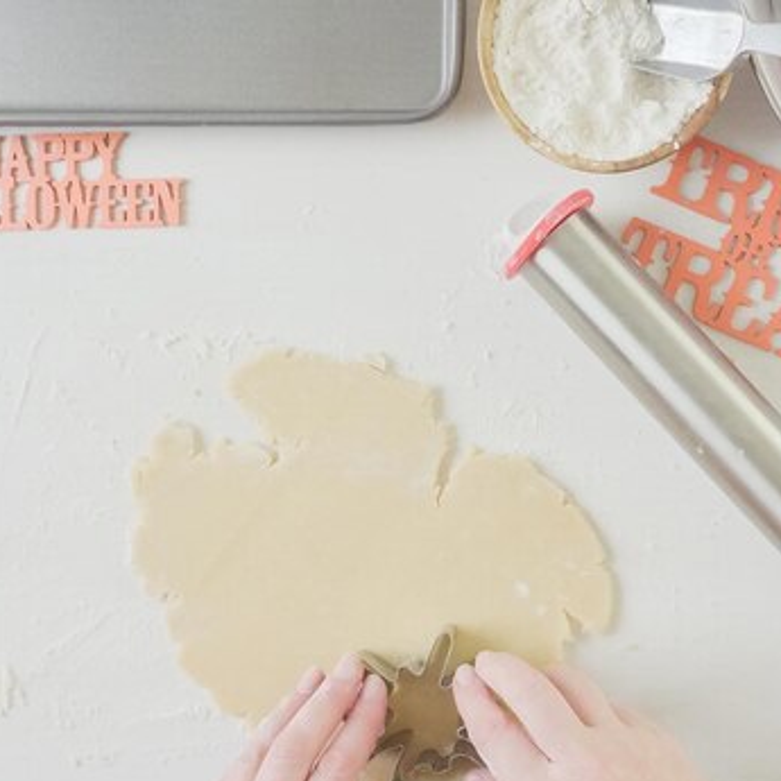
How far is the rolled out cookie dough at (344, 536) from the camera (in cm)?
65.6
